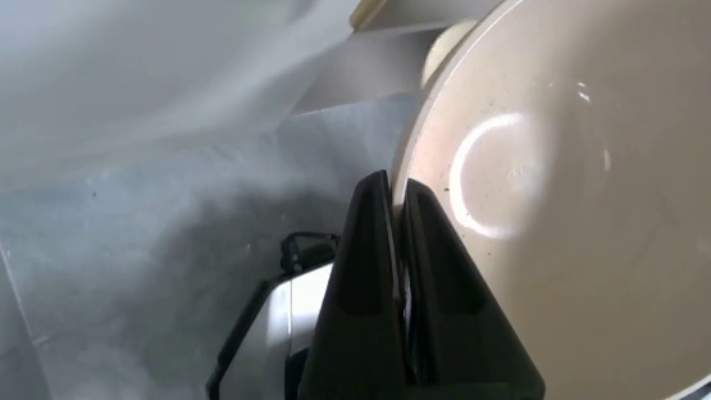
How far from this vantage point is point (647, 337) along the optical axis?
153 millimetres

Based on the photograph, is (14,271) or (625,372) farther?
(14,271)

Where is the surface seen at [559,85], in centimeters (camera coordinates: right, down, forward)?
(7.8, -4.4, 15.8)

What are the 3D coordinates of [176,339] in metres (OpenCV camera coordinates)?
(-0.315, 0.244, 0.725)

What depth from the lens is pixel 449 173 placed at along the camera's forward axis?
160 mm

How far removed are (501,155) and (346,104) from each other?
66.0cm

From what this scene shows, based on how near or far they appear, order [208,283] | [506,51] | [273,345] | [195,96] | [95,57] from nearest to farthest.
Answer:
[506,51]
[95,57]
[195,96]
[273,345]
[208,283]

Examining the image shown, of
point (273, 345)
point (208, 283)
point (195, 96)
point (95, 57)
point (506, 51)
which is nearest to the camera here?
point (506, 51)

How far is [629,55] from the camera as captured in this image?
0.148 meters

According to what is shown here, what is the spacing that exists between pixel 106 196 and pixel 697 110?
730mm

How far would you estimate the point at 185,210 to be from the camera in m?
0.712

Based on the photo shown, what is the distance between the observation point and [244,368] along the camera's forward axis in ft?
1.799

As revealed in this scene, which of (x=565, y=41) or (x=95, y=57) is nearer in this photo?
(x=565, y=41)

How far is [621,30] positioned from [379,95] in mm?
670

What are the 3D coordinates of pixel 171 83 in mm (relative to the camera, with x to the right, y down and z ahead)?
(-134, -84, 305)

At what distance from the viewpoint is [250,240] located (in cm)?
76.1

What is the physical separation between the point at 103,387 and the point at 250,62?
0.654 meters

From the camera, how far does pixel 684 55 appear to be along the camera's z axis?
0.141 metres

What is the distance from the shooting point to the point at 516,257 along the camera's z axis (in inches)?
6.83

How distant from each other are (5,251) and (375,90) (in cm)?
63.6

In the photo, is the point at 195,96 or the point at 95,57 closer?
the point at 95,57

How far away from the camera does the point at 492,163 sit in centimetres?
16.7

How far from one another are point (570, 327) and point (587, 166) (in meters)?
0.066
